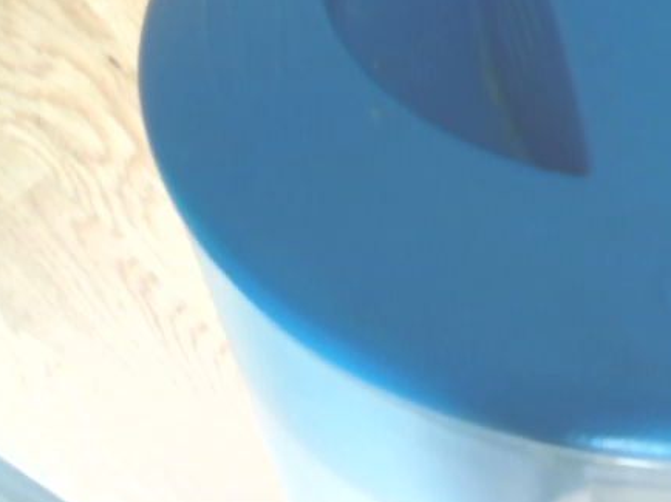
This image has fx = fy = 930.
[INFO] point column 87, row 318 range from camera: 40.1 cm
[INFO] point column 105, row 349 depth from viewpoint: 41.1 cm
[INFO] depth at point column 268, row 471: 47.2 cm
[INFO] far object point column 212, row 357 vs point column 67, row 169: point column 212, row 357
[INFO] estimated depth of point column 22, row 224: 37.1 cm
